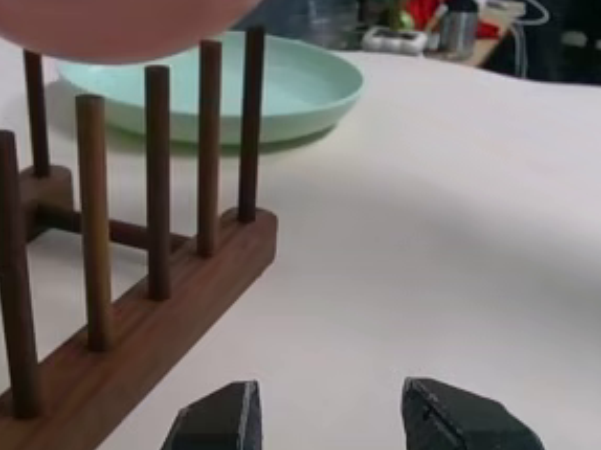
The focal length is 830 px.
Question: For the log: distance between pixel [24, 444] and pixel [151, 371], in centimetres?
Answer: 6.2

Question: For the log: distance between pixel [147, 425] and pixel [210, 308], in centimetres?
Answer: 6.5

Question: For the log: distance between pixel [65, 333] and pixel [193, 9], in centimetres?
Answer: 12.5

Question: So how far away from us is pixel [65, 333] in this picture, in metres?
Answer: 0.301

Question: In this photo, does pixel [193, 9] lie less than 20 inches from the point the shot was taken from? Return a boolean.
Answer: true

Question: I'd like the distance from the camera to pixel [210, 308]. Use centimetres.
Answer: 31.4

